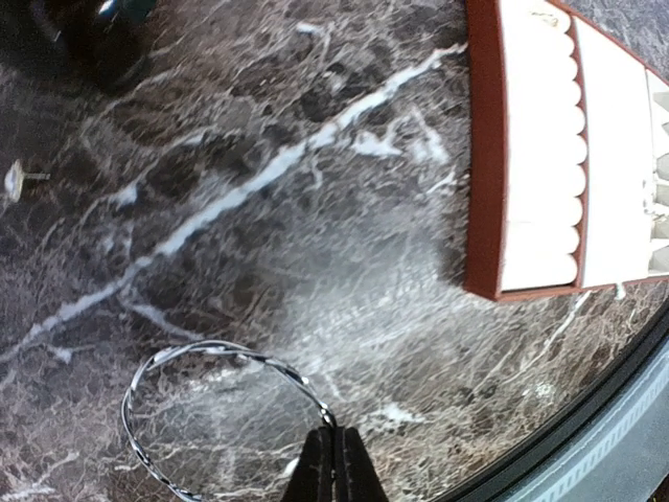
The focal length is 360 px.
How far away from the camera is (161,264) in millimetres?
123

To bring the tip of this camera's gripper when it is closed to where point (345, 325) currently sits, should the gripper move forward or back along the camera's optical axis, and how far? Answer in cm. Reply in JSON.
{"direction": "forward", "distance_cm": 5.3}

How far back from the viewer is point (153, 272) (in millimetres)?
122

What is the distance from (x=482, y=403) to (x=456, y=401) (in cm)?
2.0

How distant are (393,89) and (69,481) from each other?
0.782 feet

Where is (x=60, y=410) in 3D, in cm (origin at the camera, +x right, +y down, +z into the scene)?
(-11.7, 6.9, 11.7)

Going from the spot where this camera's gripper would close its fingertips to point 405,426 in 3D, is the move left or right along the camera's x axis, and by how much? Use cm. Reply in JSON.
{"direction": "right", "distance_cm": 3.7}

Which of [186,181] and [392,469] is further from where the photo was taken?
[392,469]

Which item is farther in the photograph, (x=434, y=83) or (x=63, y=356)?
(x=434, y=83)

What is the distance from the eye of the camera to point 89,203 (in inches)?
4.42

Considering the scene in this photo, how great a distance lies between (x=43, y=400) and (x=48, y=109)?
12.2 centimetres

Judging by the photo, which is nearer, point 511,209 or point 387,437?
point 511,209

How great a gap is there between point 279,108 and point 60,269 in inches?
4.13

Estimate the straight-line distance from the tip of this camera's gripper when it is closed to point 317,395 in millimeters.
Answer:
54

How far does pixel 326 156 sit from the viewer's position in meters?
0.133

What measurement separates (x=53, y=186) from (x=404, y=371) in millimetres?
167

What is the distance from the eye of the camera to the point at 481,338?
16.6cm

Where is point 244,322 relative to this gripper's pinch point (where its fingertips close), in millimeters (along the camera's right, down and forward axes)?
(-34, -27, 42)

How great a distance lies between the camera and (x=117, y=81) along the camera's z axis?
10.8 cm

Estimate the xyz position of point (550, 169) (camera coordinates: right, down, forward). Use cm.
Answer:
(10.2, -3.7, 13.8)

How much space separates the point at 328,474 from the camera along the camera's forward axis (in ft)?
0.235

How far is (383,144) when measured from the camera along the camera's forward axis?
13.8cm

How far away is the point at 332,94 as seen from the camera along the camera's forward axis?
0.427 ft

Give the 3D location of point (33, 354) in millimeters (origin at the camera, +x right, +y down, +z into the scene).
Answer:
(-122, 42, 112)

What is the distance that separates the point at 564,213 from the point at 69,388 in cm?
23.7
